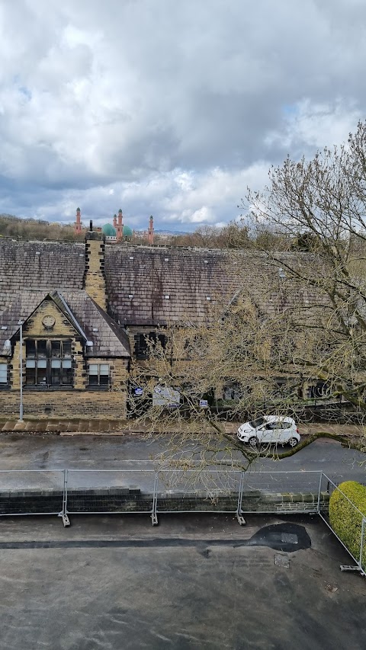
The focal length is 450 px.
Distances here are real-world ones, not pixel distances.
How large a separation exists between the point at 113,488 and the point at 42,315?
450 inches

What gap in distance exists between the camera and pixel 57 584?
10867 millimetres

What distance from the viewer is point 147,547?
41.0 feet

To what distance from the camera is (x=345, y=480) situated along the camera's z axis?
18.8 metres

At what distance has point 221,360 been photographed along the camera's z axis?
13.2m

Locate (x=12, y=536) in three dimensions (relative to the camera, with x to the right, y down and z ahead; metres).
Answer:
(-4.77, 5.93, 12.70)

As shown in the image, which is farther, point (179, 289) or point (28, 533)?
point (179, 289)

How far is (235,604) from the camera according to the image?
10453mm

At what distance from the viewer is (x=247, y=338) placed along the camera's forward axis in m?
13.3

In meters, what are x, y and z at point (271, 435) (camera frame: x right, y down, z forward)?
(3.96, 4.93, 20.25)

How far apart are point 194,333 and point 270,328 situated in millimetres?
6958

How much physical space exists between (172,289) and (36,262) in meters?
8.51

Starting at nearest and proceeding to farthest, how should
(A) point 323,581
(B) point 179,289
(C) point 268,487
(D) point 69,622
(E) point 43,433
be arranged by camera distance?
(D) point 69,622
(A) point 323,581
(C) point 268,487
(E) point 43,433
(B) point 179,289

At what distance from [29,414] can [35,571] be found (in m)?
13.0

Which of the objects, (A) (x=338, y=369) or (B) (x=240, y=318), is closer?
(A) (x=338, y=369)

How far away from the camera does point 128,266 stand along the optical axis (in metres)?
29.3

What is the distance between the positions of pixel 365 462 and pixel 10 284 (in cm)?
2127

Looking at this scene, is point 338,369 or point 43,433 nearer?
point 338,369

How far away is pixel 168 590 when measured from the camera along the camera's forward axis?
1084 centimetres

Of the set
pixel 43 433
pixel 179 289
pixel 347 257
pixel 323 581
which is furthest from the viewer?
pixel 179 289

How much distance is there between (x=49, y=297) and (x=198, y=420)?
12.0 metres

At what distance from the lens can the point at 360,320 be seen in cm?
1345

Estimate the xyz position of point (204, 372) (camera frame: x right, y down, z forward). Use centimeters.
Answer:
(67, 145, 1394)
